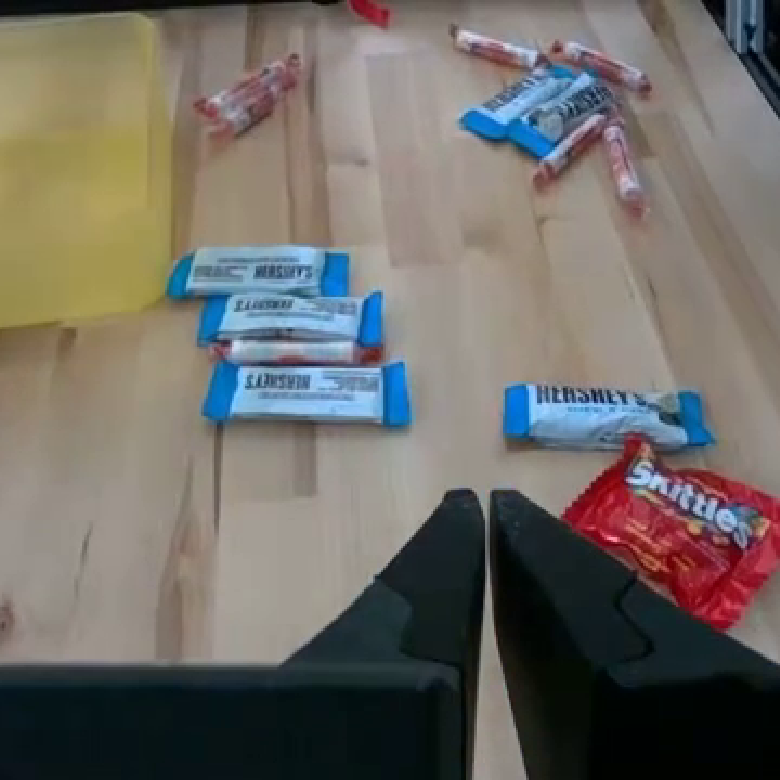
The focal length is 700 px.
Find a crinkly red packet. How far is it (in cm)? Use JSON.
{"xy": [703, 531], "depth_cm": 28.7}
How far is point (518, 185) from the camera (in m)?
0.429
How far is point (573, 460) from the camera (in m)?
0.322
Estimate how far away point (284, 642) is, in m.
0.276
